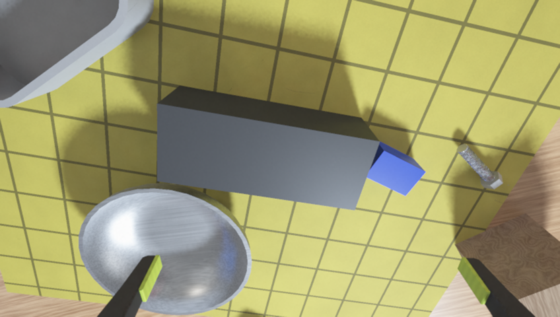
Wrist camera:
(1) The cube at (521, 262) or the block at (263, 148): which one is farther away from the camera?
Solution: cube
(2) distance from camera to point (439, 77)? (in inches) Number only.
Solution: 7.7
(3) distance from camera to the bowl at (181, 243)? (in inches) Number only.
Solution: 10.0
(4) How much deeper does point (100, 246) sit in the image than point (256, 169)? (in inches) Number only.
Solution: 2.1
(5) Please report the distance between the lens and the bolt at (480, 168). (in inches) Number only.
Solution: 8.5
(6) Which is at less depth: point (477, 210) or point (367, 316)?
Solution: point (477, 210)
